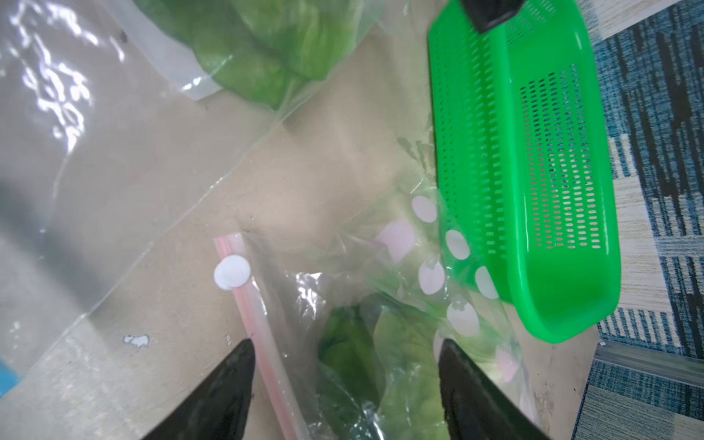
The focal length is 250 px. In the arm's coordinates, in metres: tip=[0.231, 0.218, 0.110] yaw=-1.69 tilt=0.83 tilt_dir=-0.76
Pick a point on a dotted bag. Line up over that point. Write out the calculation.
Dotted bag: at (430, 274)
Where the gripper would land: (272, 313)
Offset right in the picture ≈ 0.099 m
Offset up in the picture ≈ 0.027 m
Picture right, in the arm's axes = (cos(yaw), sin(yaw)) = (cos(-1.69), sin(-1.69)) = (-0.119, -0.993)
Picture up, in the arm's axes = (-sin(yaw), cos(yaw)) = (0.993, -0.119)
Move = offset right × picture right + offset up × picture up = 0.099 × (-0.119, -0.993) + 0.027 × (0.993, -0.119) = (0.015, -0.102) m
New position = tip + move = (0.231, 0.218) + (0.015, -0.102) = (0.246, 0.116) m
Distance to move = √(0.015² + (-0.102)²) = 0.103 m
Lined up before moving (within 0.02 m)? 0.103 ≥ 0.02, so no
